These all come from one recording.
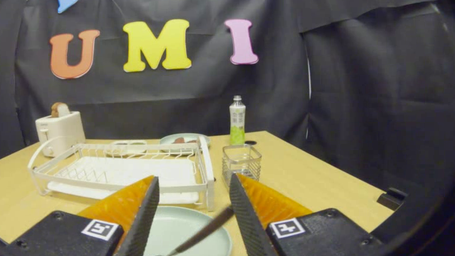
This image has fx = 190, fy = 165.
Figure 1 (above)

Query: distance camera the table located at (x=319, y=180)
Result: 42 cm
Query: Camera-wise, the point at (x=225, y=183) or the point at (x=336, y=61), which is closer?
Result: The point at (x=225, y=183)
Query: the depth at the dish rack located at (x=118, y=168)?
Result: 46 cm
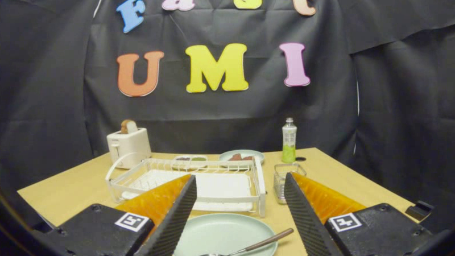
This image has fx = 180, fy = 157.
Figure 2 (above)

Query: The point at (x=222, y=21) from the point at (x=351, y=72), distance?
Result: 89 cm
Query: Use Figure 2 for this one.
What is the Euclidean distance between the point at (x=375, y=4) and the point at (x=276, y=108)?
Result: 96 cm
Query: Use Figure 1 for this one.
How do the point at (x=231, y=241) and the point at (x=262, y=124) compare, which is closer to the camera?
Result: The point at (x=231, y=241)
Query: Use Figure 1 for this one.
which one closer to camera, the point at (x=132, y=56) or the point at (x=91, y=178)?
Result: The point at (x=91, y=178)
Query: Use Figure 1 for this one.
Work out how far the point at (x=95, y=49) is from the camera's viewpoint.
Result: 68 cm
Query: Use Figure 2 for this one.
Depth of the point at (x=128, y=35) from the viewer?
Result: 86 cm
